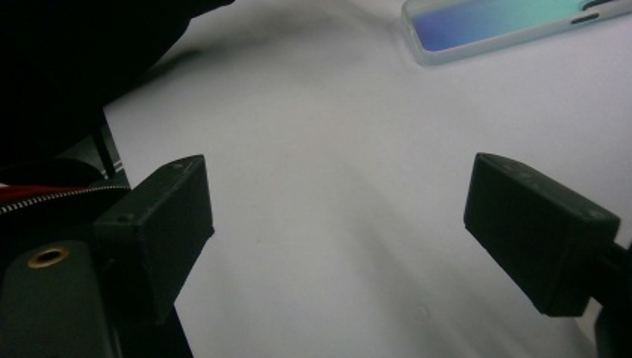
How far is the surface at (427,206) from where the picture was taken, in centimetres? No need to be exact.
17cm or so.
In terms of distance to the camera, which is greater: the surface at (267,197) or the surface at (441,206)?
The surface at (267,197), it's more distant.
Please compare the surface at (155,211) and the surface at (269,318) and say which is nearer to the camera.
The surface at (155,211) sits closer.
